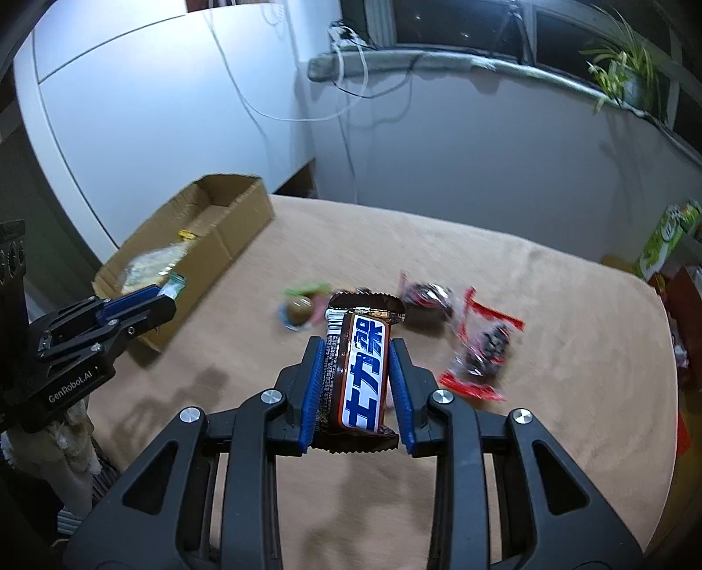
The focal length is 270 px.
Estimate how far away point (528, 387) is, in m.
0.180
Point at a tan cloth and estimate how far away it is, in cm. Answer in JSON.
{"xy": [337, 499], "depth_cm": 14.5}
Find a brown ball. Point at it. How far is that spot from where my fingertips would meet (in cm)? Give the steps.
Where the fingertips would meet: at (355, 351), depth ≈ 12.9 cm
Brown ball: at (298, 309), depth ≈ 24.7 cm
Ahead = object depth - fingertip depth = 24.7 - 12.9 = 11.8 cm
Right of the fingertips ≈ -5.2 cm
Down from the fingertips ≈ -0.6 cm
Distance = √(ahead² + right² + down²) = √(11.8² + (-5.2)² + (-0.6)²) = 12.9 cm
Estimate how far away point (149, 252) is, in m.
0.306
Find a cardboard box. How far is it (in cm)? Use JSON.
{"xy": [210, 214], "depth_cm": 40.3}
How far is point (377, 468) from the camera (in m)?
0.159
